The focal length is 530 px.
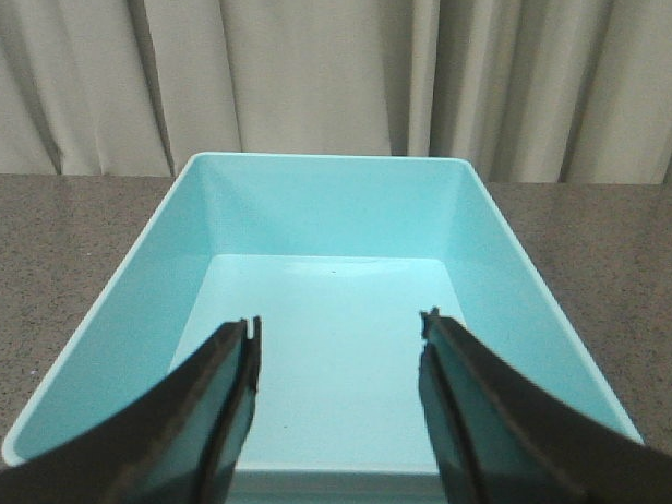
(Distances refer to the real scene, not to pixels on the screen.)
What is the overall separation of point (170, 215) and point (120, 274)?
0.313 ft

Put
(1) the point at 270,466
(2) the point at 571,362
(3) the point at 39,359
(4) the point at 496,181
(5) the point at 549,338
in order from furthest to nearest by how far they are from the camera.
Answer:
(4) the point at 496,181, (3) the point at 39,359, (5) the point at 549,338, (2) the point at 571,362, (1) the point at 270,466

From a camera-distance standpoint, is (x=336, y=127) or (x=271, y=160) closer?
(x=271, y=160)

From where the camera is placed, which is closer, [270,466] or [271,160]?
[270,466]

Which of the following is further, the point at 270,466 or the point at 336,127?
the point at 336,127

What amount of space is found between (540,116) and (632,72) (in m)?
0.110

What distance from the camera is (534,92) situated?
2.126 ft

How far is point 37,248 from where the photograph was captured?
517 mm

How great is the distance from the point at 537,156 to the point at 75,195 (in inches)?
21.93

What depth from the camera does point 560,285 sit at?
0.485 meters

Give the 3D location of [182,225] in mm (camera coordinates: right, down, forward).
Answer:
(-117, -21, 409)

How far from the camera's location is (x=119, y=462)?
2.63 inches

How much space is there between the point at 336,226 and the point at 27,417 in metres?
0.315

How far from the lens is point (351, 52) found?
1.930 feet

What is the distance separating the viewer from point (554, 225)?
23.09 inches

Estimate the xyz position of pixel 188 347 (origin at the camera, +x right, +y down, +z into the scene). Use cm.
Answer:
(-10.8, 6.9, 39.6)

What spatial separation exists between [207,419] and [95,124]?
627mm

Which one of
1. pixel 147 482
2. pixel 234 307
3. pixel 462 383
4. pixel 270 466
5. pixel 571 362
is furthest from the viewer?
pixel 234 307

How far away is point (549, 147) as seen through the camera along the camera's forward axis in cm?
66.4

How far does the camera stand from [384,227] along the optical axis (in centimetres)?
49.0

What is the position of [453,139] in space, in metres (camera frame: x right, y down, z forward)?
(0.148, -0.143, 0.672)

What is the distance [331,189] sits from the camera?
0.472m

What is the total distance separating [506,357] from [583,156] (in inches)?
18.44
